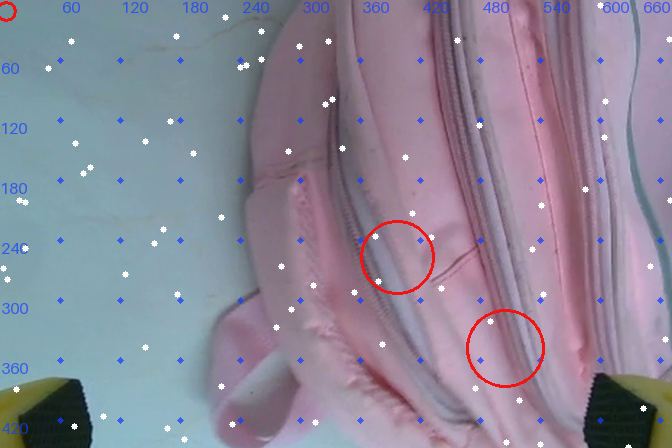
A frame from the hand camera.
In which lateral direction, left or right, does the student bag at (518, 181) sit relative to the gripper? right
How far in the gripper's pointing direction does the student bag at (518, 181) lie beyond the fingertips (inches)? 4.6 inches
